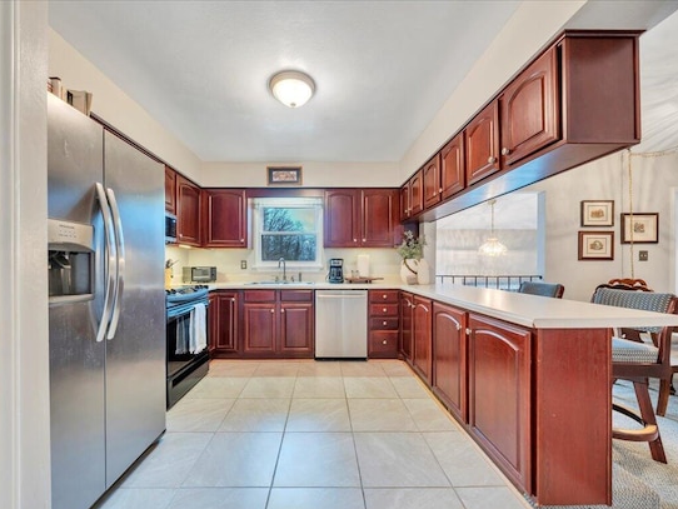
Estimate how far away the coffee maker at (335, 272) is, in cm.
416.4
